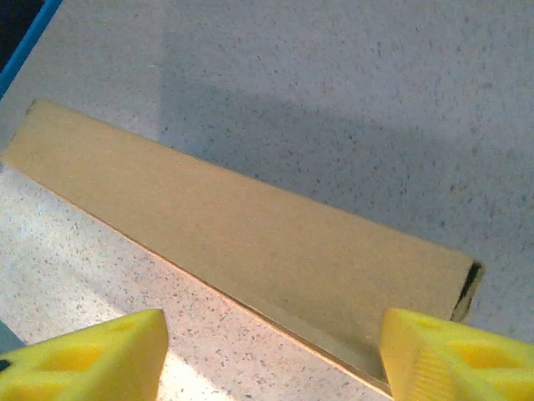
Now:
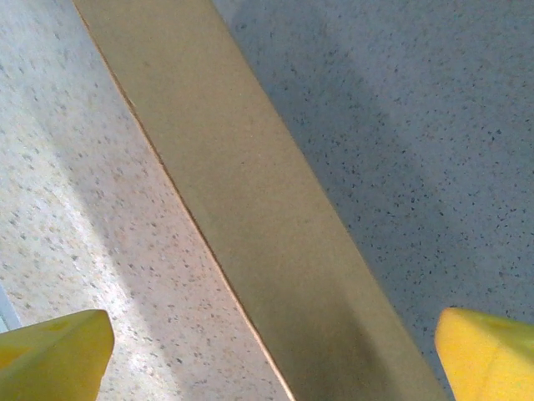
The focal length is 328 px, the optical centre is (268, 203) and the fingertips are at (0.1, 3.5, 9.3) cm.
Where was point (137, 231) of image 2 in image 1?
[166, 308]
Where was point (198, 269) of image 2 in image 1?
[222, 307]
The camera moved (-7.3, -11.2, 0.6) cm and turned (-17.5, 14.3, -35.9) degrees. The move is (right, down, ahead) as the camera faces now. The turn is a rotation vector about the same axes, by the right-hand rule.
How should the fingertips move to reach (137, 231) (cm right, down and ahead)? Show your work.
Match in image 1: (166, 308)
Lens distortion: small
With the camera's turn undone = (166, 308) rotated by (17.5, -14.3, 35.9) degrees = (57, 102)
Parallax in y = 102 − 231 = -129 px
Pixels from centre = 102 − 203 = -101 px
Depth = (focal length × move down − pixels from centre × move ahead) ÷ parallax = (328 × (-11.2) − (-101) × 0.6) ÷ (-129) = (-3673.6 − (-60.6)) ÷ (-129) = -3613 ÷ (-129) = 28.0 cm
Right of the camera = (x − centre x) × depth ÷ focal length = (137 − 268) × 28.0 ÷ 328 = -11.2 cm
Down from the camera = (y − centre y) × depth ÷ focal length = (231 − 203) × 28.0 ÷ 328 = 2.4 cm
From the fingertips = (right, down, depth) − fingertips = (-11.2, 2.4, 28.0) − (0.1, 3.5, 9.3) = (-11.3, -1.1, 18.7) cm
Is that point where the fingertips would close? no
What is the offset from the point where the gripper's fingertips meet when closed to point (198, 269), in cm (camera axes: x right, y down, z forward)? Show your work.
Match in image 1: (222, 307)
Lens distortion: small
With the camera's turn undone = (222, 307) rotated by (17.5, -14.3, 35.9) degrees = (116, 139)
Parallax in y = 139 − 269 = -130 px
Pixels from centre = 139 − 203 = -64 px
Depth = (focal length × move down − pixels from centre × move ahead) ÷ parallax = (328 × (-11.2) − (-64) × 0.6) ÷ (-130) = (-3673.6 − (-38.4)) ÷ (-130) = -3635.2 ÷ (-130) = 28.0 cm
Right of the camera = (x − centre x) × depth ÷ focal length = (198 − 268) × 28.0 ÷ 328 = -6.0 cm
Down from the camera = (y − centre y) × depth ÷ focal length = (269 − 203) × 28.0 ÷ 328 = 5.6 cm
From the fingertips = (right, down, depth) − fingertips = (-6.0, 5.6, 28.0) − (0.1, 3.5, 9.3) = (-6.1, 2.1, 18.7) cm
Is that point where the fingertips would close? no
